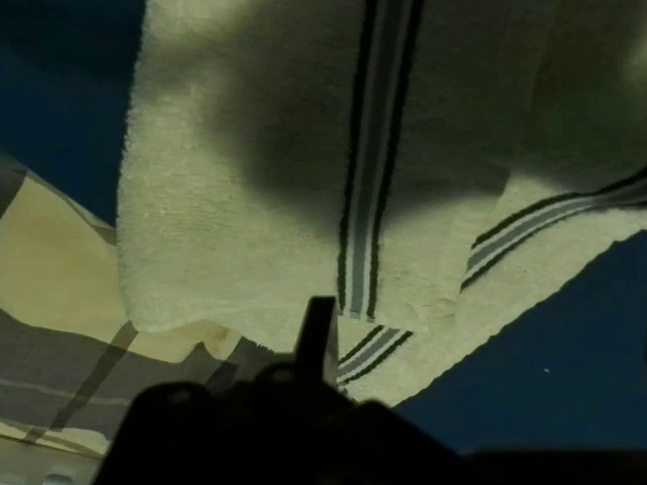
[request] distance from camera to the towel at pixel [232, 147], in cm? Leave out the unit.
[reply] 19.6
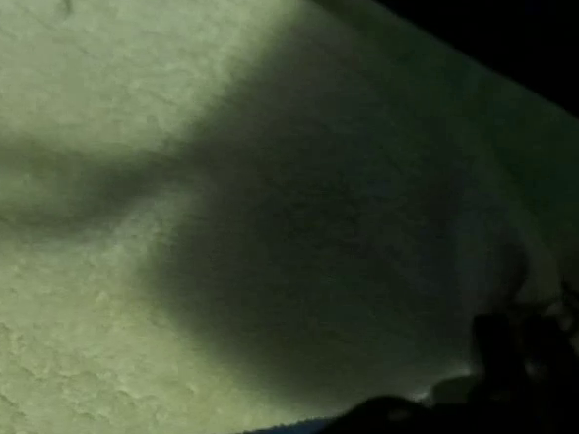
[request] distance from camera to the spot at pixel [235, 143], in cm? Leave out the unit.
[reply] 14.9
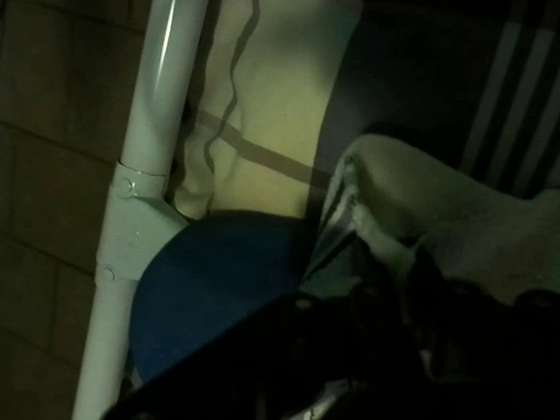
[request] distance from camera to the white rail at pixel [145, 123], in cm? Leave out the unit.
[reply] 28.1
